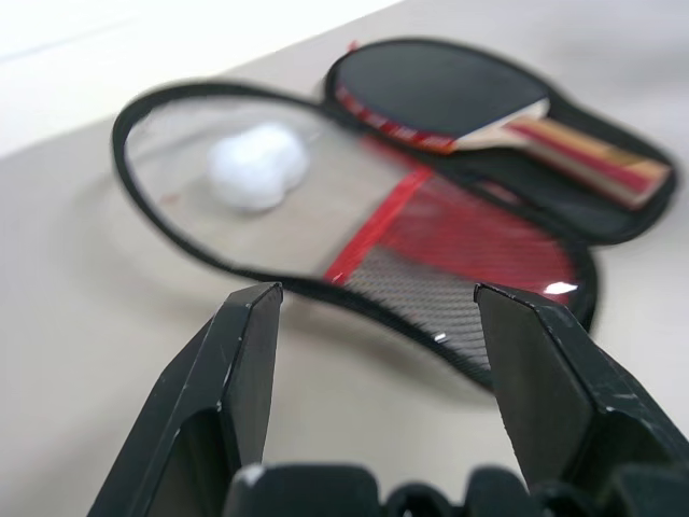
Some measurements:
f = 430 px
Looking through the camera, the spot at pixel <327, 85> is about 31 centimeters away.
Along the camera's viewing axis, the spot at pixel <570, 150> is 25 centimeters out.
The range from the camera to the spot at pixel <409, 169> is 26 centimeters.
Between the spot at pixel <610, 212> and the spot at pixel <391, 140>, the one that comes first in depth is the spot at pixel <610, 212>.
